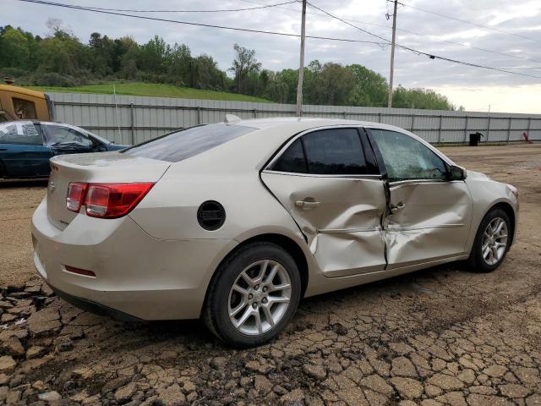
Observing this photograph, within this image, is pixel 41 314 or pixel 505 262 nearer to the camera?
pixel 41 314

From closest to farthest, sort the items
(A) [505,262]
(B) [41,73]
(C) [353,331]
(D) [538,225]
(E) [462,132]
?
(C) [353,331] < (A) [505,262] < (D) [538,225] < (E) [462,132] < (B) [41,73]

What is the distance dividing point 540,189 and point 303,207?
34.1ft

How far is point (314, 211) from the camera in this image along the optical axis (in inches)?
126

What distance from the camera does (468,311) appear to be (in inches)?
146

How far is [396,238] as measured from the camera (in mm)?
3744

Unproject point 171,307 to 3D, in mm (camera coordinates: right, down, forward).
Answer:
(-589, 619, 2693)

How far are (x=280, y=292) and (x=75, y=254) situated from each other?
1.33 metres

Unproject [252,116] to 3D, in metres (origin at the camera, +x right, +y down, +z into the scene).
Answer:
(-1.00, -4.79, 25.09)

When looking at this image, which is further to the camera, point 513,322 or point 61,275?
point 513,322

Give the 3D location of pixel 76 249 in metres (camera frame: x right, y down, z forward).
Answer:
(-1.10, 0.26, 2.58)

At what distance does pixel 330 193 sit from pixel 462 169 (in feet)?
5.61

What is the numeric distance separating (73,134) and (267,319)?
884 cm

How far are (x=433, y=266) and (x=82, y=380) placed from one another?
3286 millimetres

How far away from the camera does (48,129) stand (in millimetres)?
10000

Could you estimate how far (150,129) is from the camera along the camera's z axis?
21250mm

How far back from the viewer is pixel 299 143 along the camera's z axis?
3328 millimetres

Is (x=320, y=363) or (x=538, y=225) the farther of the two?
(x=538, y=225)

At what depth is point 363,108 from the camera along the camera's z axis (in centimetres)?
2969

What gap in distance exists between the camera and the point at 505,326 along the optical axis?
136 inches

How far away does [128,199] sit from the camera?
8.46 ft

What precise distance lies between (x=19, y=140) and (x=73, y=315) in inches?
299

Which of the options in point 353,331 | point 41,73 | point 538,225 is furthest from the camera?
point 41,73
